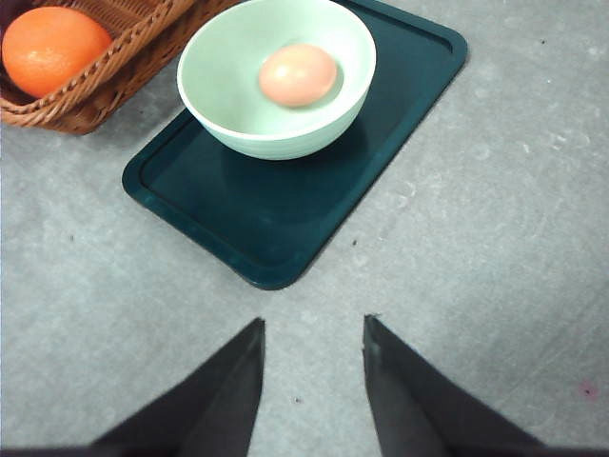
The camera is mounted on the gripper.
1. Were the photo reflected across its horizontal midline, where would the basket at pixel column 150, row 30 end up, left or right?
Options: left | right
left
2. To fix the centring error on the basket at pixel column 150, row 30, should the camera be rotated right or left?
Options: left | right
left
